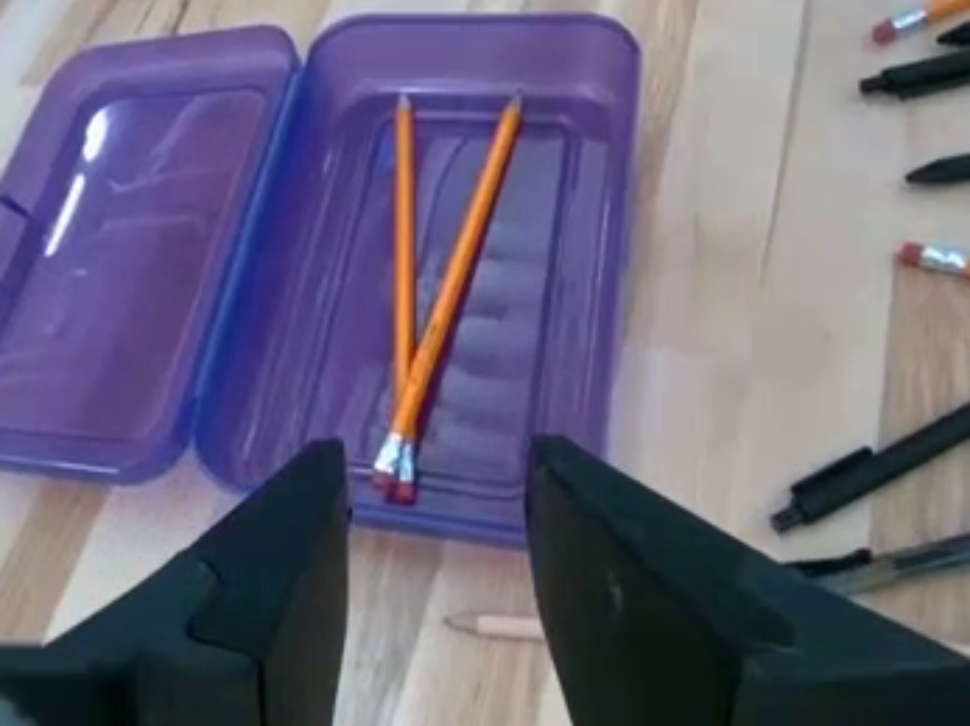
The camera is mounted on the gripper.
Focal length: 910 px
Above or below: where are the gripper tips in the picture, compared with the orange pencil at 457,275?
The gripper tips appear below the orange pencil at 457,275 in the picture.
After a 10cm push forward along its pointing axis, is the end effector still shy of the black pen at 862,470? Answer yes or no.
yes
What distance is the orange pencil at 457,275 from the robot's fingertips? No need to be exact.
That's about 25cm.
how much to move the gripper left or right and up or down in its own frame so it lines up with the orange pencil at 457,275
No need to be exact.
Move 3cm to the right and 5cm down.
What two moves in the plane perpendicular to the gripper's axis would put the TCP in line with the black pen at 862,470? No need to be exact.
Go 15cm to the right and 9cm down.
